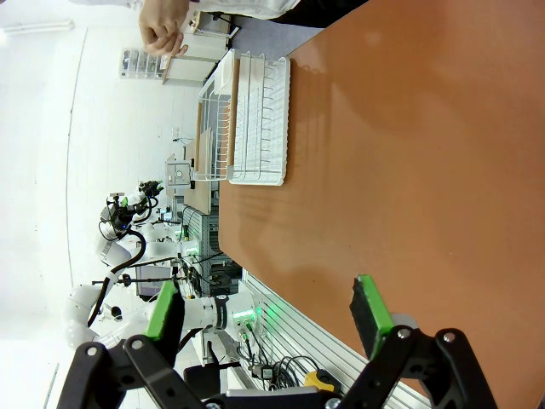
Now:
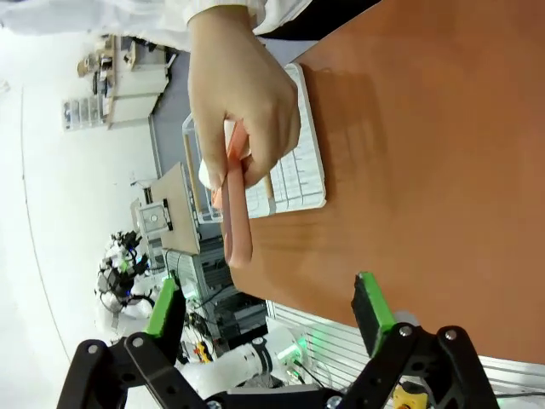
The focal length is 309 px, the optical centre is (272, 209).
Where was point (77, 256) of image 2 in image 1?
[105, 195]
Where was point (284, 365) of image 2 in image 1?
[238, 325]
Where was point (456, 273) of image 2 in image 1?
[357, 267]
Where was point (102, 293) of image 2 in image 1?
[102, 222]
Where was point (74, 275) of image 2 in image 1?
[98, 213]
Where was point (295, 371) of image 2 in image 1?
[245, 333]
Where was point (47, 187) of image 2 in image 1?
[92, 125]
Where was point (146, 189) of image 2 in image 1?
[185, 147]
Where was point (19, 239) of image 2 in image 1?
[54, 167]
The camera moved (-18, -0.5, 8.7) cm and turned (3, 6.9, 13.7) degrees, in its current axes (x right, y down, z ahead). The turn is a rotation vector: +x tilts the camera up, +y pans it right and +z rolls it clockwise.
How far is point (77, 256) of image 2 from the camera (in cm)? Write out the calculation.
Match in image 1: (105, 195)
Lens distortion: too large to triangulate
Estimated depth ≈ 437.0 cm
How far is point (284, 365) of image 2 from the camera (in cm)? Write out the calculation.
Match in image 1: (238, 325)
Lens distortion: too large to triangulate
Estimated depth ≈ 95.1 cm
